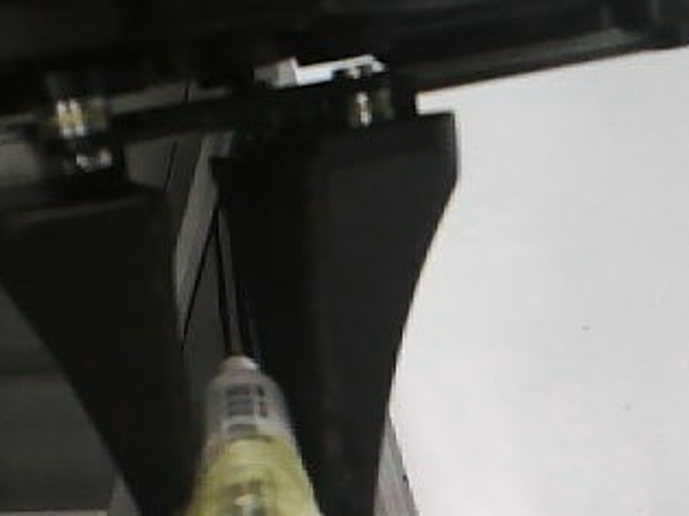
### Please report the distance between the lens and the surface at (130,390).
approx. 13.6 cm

### I wonder if the surface at (604,180) is further away from the camera than the surface at (88,49).
yes

### How far from the camera would you say the surface at (504,200) is?
approx. 41.0 cm

### For this image, is the surface at (628,184) less than 31 cm away from the camera?
no

### How far from the camera would you say the surface at (337,173) is?
approx. 13.5 cm

### Let me know the depth of the surface at (615,200).
approx. 39.2 cm

